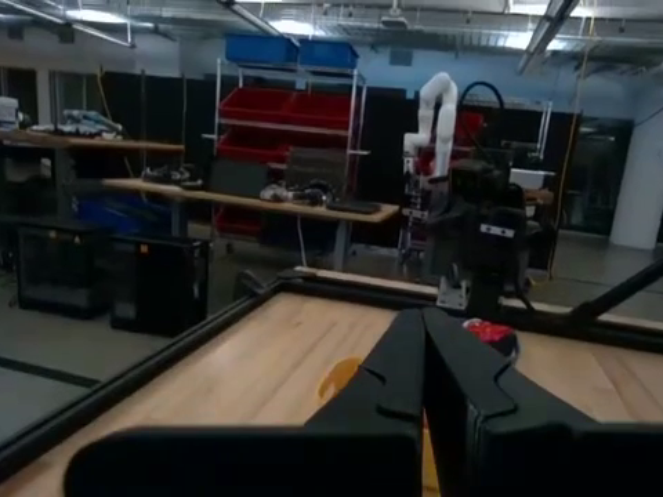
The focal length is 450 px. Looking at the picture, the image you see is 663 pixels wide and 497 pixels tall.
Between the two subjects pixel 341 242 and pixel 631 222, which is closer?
pixel 341 242

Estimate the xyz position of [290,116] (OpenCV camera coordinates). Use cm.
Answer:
(-32.4, -108.3, 372.9)

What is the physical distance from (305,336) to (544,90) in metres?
4.74

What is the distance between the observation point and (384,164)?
142.69 inches

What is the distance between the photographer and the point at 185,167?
323.9 cm

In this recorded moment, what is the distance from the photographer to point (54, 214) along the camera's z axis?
3325 mm

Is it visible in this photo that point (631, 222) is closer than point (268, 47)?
No

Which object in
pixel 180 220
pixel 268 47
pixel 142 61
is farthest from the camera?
pixel 142 61

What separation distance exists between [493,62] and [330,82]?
6.173 feet

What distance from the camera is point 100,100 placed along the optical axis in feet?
15.47

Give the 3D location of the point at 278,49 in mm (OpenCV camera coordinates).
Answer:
(-438, -1683, 3831)

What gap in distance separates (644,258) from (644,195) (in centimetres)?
68.3

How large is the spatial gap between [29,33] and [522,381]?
621.8cm

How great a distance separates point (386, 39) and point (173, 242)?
3.23m

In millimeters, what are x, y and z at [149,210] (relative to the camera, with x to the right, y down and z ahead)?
(-1280, -270, 3307)

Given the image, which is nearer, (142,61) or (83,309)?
(83,309)

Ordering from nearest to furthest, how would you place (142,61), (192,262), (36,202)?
(192,262), (36,202), (142,61)

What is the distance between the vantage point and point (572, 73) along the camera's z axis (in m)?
4.41

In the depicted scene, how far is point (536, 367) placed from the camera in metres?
0.58

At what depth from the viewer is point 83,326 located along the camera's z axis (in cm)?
260.1

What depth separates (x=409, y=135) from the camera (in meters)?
2.81

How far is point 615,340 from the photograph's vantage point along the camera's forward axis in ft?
2.22

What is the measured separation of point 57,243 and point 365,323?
255.6 cm
